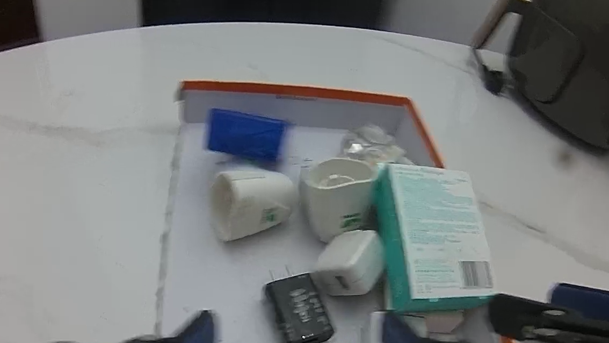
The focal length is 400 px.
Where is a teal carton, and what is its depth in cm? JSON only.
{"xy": [432, 237], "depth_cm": 25.3}
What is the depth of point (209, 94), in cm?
35.9
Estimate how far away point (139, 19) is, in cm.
112.0
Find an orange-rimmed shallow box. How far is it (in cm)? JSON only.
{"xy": [424, 129], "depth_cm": 35.9}
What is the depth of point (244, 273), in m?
0.289
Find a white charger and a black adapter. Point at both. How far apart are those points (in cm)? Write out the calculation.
White charger: at (350, 263), depth ≈ 25.6 cm
Black adapter: at (299, 314), depth ≈ 25.5 cm
Gap across the image ≈ 4.6 cm
Depth gap = 25.6 − 25.5 = 0.1 cm
Distance = √(gap across the image² + depth gap²) = √(4.6² + 0.1²) = 4.6 cm
